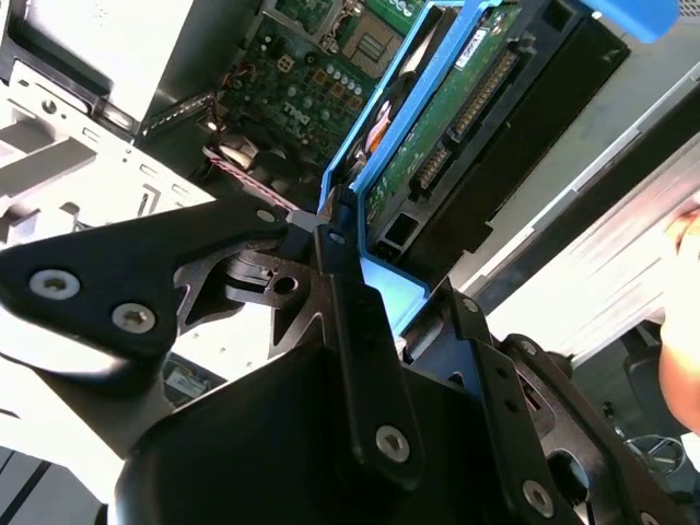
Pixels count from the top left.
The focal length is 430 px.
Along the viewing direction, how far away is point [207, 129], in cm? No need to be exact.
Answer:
It's 36 cm away.
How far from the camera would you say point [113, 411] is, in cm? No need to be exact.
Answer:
That's 6 cm.
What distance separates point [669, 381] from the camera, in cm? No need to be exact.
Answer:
That's 57 cm.
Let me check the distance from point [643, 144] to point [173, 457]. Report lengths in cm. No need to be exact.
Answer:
Somewhere around 27 cm.
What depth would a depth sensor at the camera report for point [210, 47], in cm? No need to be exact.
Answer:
31 cm.
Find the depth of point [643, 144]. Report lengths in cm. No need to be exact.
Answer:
It's roughly 23 cm from the lens.
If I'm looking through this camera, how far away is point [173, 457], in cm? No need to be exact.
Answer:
I'd estimate 6 cm.
